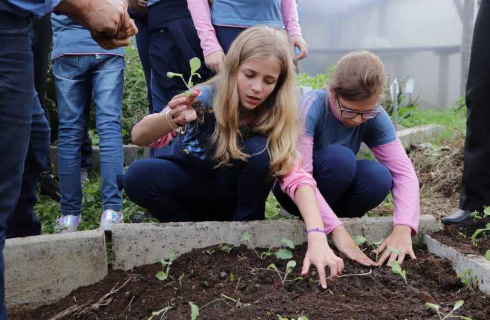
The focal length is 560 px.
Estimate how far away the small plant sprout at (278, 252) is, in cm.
209.6
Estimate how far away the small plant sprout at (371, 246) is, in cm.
238.3
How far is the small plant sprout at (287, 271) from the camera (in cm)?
201.4
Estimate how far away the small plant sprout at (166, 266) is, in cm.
211.3
